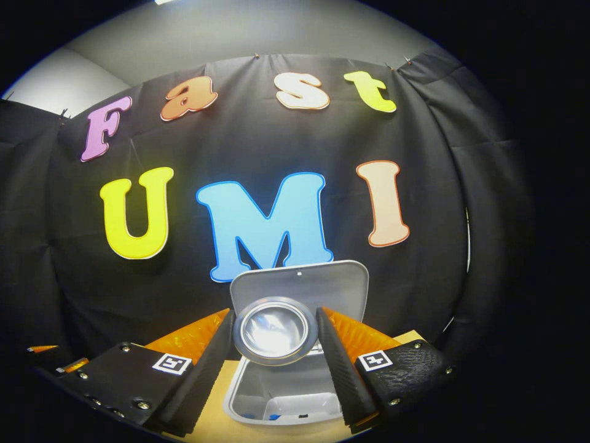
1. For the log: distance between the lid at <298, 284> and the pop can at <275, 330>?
118 mm
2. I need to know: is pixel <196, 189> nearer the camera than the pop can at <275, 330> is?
nope
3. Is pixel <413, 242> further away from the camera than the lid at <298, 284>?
yep
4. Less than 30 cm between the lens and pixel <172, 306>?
nope
